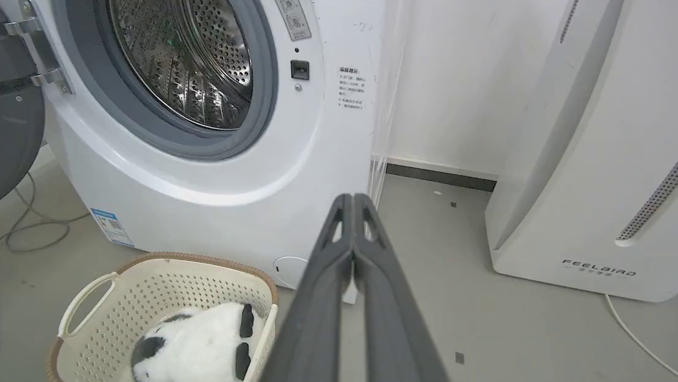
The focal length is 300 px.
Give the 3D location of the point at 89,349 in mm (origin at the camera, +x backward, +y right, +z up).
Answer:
(-475, -395, -251)

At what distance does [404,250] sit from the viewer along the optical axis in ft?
2.52

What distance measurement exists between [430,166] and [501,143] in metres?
0.22

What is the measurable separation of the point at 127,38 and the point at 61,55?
3.99 inches

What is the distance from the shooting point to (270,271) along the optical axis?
61.5 centimetres

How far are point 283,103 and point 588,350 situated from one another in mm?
729

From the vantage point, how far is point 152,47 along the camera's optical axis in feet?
1.74

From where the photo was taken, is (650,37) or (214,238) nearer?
(650,37)

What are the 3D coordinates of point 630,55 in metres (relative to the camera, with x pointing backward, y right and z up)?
(-0.368, 0.383, 0.178)

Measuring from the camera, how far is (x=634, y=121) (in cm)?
40.9

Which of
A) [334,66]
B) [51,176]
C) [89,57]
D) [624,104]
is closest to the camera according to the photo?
[334,66]

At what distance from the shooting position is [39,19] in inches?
16.45

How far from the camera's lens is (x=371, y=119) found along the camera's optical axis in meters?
0.36

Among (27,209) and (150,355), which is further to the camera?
(27,209)

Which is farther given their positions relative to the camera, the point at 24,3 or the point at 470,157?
the point at 470,157

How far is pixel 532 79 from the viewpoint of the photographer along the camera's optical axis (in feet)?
2.41

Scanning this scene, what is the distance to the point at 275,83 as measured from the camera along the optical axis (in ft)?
1.28

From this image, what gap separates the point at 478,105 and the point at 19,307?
1181mm

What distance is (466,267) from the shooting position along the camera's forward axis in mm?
728

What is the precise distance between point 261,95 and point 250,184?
0.535 feet

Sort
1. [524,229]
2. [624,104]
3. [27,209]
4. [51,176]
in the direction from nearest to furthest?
[624,104], [524,229], [27,209], [51,176]

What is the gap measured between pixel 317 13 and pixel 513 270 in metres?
0.67

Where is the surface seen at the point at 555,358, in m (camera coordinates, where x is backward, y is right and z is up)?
(-0.558, 0.415, -0.322)
